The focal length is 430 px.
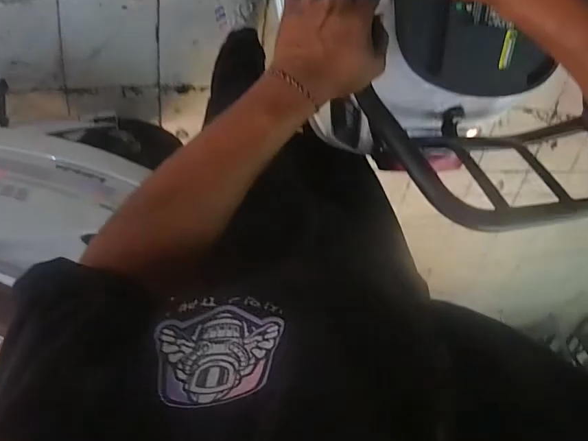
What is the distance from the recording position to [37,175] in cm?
65.5

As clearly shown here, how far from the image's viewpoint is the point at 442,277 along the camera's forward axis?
2043 mm

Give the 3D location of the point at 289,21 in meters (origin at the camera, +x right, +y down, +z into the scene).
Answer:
(-0.005, -0.177, 0.349)

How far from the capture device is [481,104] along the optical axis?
51.5cm

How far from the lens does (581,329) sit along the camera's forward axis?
3.191 metres

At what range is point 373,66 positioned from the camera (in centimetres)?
36.5

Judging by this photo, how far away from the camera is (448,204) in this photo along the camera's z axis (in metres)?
0.366

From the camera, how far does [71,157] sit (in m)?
0.707

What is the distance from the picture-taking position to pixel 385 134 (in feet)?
1.263

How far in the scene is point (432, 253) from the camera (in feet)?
6.123

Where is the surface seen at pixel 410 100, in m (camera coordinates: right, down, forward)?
(0.148, -0.150, 0.506)
